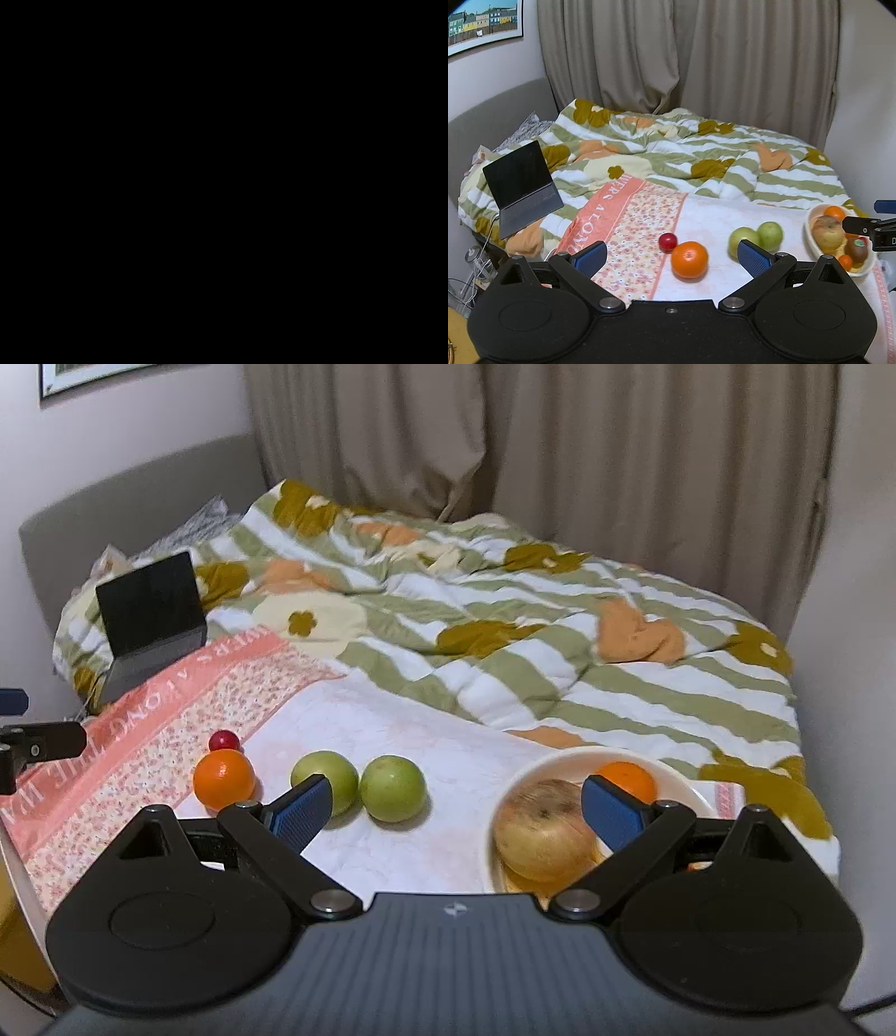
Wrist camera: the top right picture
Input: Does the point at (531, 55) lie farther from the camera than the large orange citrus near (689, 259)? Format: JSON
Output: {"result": true}
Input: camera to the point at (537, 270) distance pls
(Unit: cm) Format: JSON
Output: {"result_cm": 8.3}
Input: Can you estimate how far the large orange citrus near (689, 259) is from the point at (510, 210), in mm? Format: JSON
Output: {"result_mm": 808}
